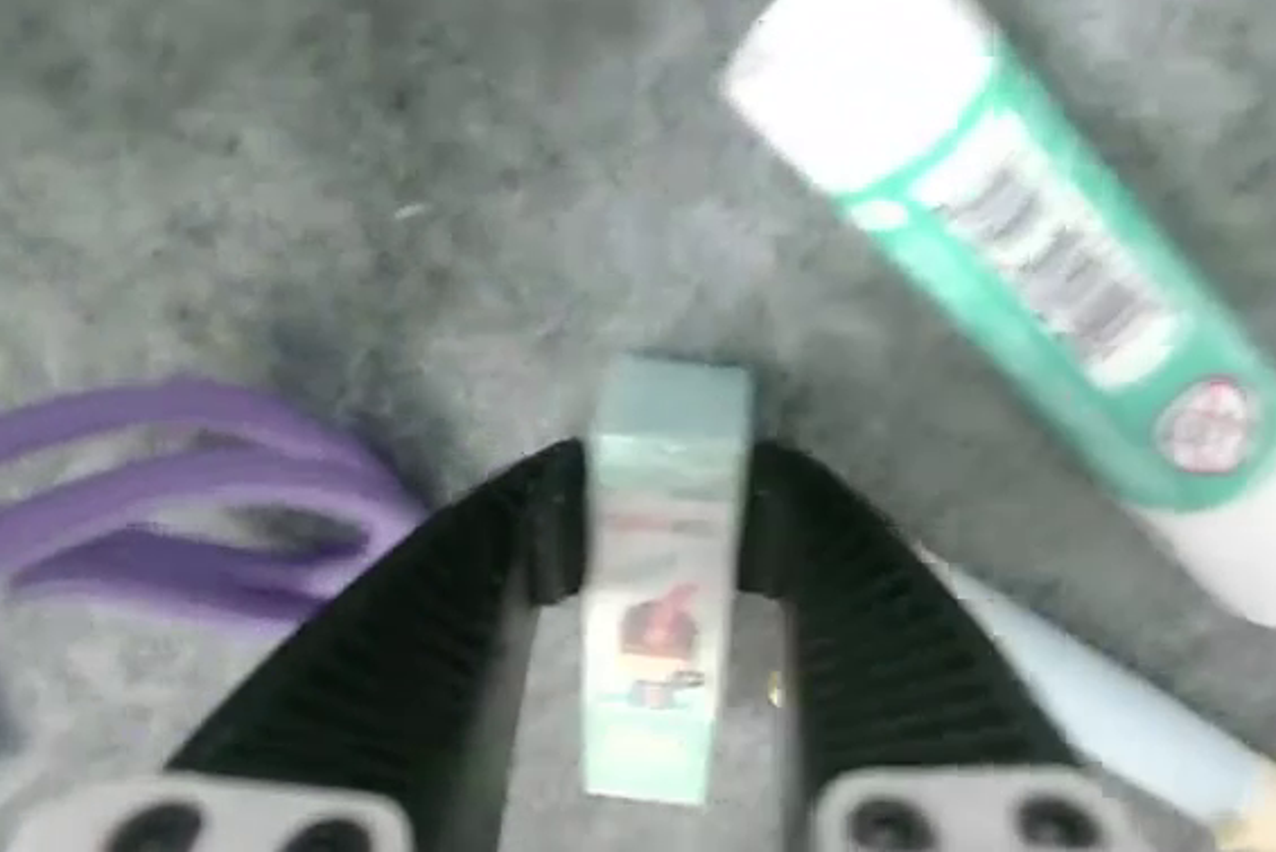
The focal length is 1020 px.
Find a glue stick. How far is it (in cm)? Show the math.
Pixel: (1053, 279)
Endpoints: (998, 365), (1153, 224)
Span in the image = sqrt((1153 - 998)^2 + (365 - 224)^2) = 210 px
Actual span: about 2.3 cm
Depth = focal length * actual span / span in the image = 1020 * 2.3 / 210 = 11.2 cm
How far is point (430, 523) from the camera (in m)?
0.113
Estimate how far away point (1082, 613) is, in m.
0.147
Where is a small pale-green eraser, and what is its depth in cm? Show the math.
Pixel: (665, 670)
Endpoints: (587, 574), (734, 589)
Span in the image = sqrt((734 - 587)^2 + (589 - 574)^2) = 148 px
Actual span: about 1.8 cm
Depth = focal length * actual span / span in the image = 1020 * 1.8 / 148 = 12.4 cm
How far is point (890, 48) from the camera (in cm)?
10.0
